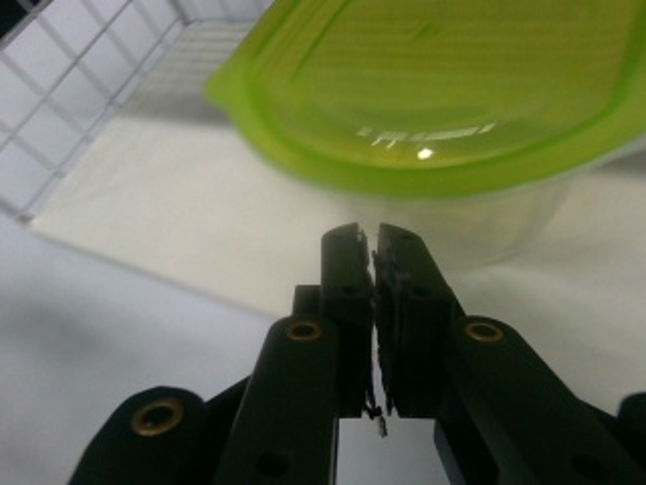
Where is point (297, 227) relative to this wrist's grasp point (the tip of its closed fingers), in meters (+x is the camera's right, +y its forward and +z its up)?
(-0.019, 0.053, 0.012)

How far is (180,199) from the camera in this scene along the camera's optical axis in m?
0.191

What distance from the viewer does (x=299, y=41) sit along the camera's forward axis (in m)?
0.129

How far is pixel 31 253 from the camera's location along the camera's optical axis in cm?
22.2

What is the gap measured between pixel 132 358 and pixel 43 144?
0.179m

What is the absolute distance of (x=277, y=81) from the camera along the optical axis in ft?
0.396

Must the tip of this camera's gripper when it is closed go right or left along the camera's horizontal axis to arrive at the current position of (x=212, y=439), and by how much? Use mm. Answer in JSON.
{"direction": "left", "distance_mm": 24}

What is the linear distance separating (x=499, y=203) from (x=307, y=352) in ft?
0.343

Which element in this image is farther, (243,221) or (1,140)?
(1,140)

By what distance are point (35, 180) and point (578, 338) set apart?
11.01 inches

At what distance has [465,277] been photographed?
0.137 metres

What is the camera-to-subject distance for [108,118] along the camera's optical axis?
24.1cm

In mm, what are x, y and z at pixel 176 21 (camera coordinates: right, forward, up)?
(-92, 276, 140)

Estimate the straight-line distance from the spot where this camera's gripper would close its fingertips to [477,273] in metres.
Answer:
0.046

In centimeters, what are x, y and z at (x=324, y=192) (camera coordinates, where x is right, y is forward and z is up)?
(0.0, 17.1, 1.9)

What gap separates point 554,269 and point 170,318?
0.141 m

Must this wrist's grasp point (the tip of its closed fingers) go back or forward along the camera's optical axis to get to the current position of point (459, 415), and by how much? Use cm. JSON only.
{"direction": "back", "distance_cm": 4.1}

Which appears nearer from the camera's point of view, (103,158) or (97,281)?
(97,281)

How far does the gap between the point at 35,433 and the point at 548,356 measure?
0.598 ft

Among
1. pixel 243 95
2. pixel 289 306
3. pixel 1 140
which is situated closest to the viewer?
pixel 243 95

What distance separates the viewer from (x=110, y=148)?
0.743 feet

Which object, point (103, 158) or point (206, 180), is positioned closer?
point (206, 180)

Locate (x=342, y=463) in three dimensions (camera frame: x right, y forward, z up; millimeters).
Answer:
(6, 132, -67)

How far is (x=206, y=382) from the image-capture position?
6.22 inches

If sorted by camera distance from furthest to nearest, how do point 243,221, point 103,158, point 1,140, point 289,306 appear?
1. point 1,140
2. point 103,158
3. point 243,221
4. point 289,306

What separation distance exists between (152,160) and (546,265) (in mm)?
176

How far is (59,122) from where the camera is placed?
28.4 centimetres
